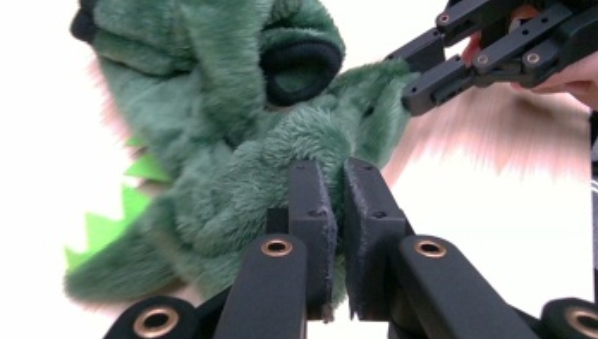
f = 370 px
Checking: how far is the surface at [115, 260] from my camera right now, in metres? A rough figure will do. 0.14 metres
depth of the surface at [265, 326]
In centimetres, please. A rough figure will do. 5 centimetres
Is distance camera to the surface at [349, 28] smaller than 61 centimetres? yes
